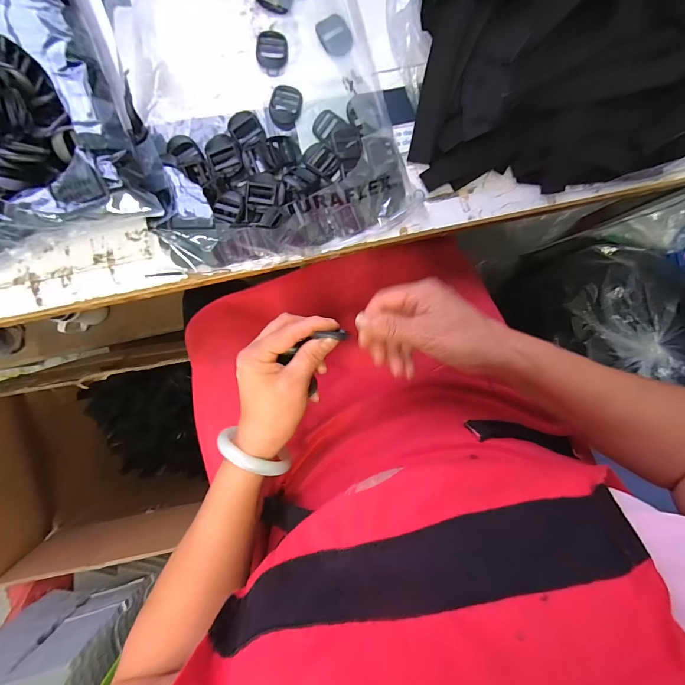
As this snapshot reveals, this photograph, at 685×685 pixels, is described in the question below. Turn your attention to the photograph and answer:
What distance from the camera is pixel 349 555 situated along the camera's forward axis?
0.222 metres

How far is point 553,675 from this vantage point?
13.6cm

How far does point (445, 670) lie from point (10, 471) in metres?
0.858

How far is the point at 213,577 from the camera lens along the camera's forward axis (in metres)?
0.273

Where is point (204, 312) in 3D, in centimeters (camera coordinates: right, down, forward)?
(-18.3, -3.9, 44.4)

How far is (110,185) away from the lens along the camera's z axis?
0.977 ft

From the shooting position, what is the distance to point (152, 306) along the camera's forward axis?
0.918 metres

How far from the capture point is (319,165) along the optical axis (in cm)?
34.9

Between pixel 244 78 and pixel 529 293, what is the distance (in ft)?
2.410

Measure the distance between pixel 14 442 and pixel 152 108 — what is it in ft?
2.279

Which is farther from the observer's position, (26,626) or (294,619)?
(26,626)

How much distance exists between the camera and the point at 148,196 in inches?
12.51

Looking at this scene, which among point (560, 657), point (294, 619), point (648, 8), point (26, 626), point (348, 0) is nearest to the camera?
point (560, 657)

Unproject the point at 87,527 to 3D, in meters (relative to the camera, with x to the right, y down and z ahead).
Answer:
(-0.594, 0.430, 0.785)

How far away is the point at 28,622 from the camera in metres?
0.662

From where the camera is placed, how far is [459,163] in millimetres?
354

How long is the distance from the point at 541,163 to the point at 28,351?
3.969ft

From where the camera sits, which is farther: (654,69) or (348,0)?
(348,0)

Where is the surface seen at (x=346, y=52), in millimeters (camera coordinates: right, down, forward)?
(4, -305, 355)

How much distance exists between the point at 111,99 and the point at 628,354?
0.891 m

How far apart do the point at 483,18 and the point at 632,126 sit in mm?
176

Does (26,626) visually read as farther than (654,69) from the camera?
Yes

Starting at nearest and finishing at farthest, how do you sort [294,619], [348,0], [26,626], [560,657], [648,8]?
[560,657] → [294,619] → [648,8] → [348,0] → [26,626]
